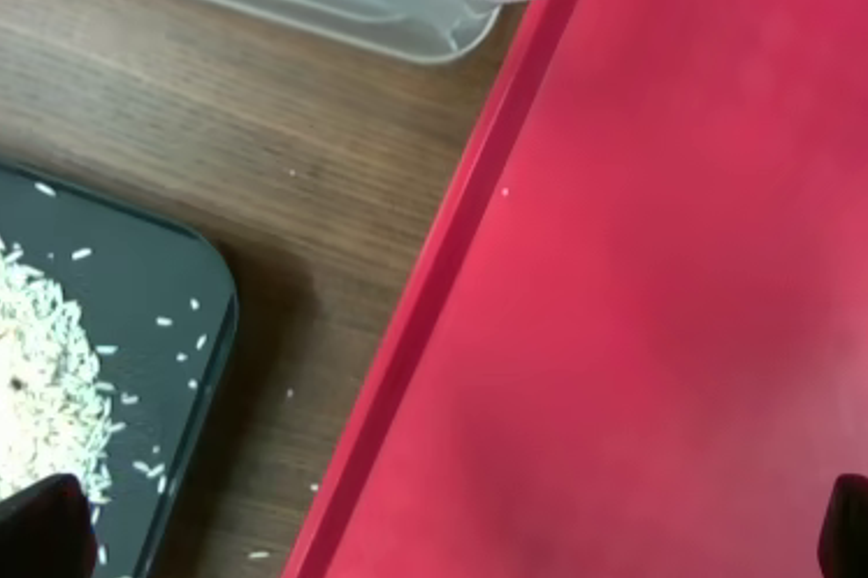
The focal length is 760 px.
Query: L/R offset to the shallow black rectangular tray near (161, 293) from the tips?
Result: For the shallow black rectangular tray near (161, 293): 9.6 cm left.
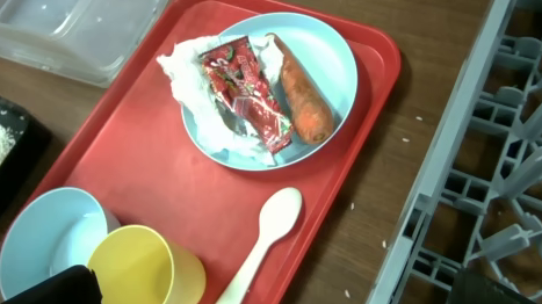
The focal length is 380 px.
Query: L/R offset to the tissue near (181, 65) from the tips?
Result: For the tissue near (181, 65): 9.6 cm left.
